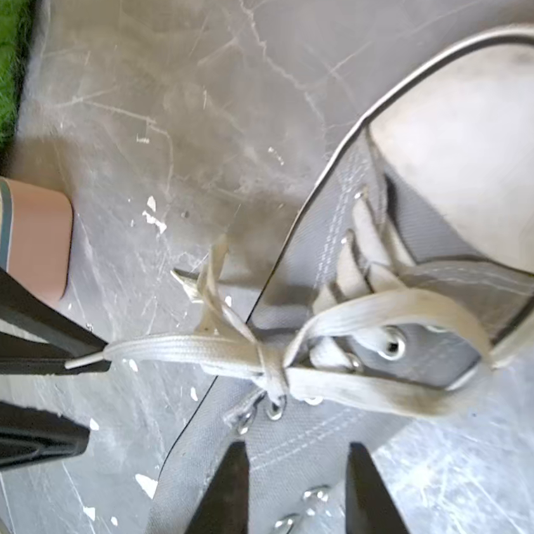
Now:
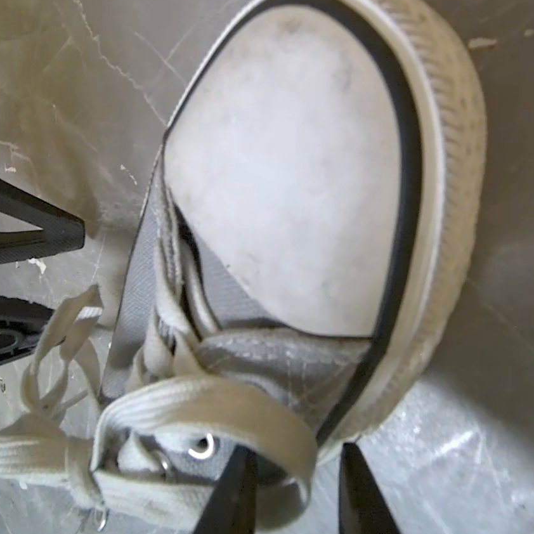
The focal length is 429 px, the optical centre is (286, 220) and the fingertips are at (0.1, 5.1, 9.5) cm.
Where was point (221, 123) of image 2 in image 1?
[445, 116]
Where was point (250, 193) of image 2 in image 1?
[471, 166]
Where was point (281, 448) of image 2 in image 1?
[478, 345]
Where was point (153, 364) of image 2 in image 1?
[351, 288]
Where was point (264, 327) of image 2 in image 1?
[468, 260]
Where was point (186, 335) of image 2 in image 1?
[388, 266]
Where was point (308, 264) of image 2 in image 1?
[515, 218]
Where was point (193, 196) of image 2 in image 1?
[413, 165]
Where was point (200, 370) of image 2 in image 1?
[408, 288]
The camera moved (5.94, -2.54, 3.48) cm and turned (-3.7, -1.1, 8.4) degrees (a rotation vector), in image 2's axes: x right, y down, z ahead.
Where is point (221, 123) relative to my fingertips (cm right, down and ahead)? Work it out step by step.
Match in image 1: (445, 116)
Lens distortion: small
Corrected for the turn = (445, 116) rotated by (3.7, 1.1, -8.4) degrees = (438, 62)
Parallax in x = 438 - 221 = 217 px
Pixels from centre = 438 - 286 = 152 px
Depth = (focal length * move right - pixels from centre * move ahead) / parallax = (429 * 5.94 - 152 * 3.48) / 217 = (2548.26 - 528.96) / 217 = 2019.3 / 217 = 9.3 cm
Right of the camera = (x - centre x) * depth / focal length = (221 - 286) * 9.3 / 429 = -1.4 cm
Down from the camera = (y - centre y) * depth / focal length = (123 - 220) * 9.3 / 429 = -2.1 cm
From the fingertips = (right, down, depth) - fingertips = (-1.4, -2.1, 9.3) - (0.1, 5.1, 9.5) = (-1.5, -7.2, -0.2) cm
Between the fingers? no
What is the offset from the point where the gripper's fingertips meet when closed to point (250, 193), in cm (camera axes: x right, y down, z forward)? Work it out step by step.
Match in image 1: (471, 166)
Lens distortion: small
Corrected for the turn = (471, 166) rotated by (3.7, 1.1, -8.4) degrees = (471, 109)
Parallax in x = 471 - 250 = 221 px
Pixels from centre = 471 - 286 = 185 px
Depth = (focal length * move right - pixels from centre * move ahead) / parallax = (429 * 5.94 - 185 * 3.48) / 221 = (2548.26 - 643.8) / 221 = 1904.46 / 221 = 8.6 cm
Right of the camera = (x - centre x) * depth / focal length = (250 - 286) * 8.6 / 429 = -0.7 cm
Down from the camera = (y - centre y) * depth / focal length = (193 - 220) * 8.6 / 429 = -0.5 cm
From the fingertips = (right, down, depth) - fingertips = (-0.7, -0.5, 8.6) - (0.1, 5.1, 9.5) = (-0.8, -5.6, -0.9) cm
Between the fingers? no
